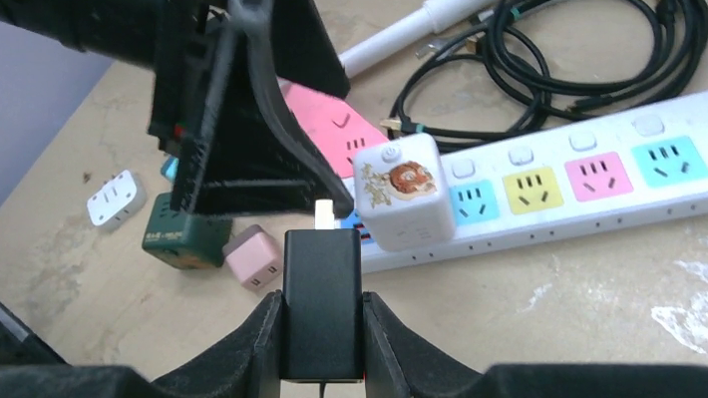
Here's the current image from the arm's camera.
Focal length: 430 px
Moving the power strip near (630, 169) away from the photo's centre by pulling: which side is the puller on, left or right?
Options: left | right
right
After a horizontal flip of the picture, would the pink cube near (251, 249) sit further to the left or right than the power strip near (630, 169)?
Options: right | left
right
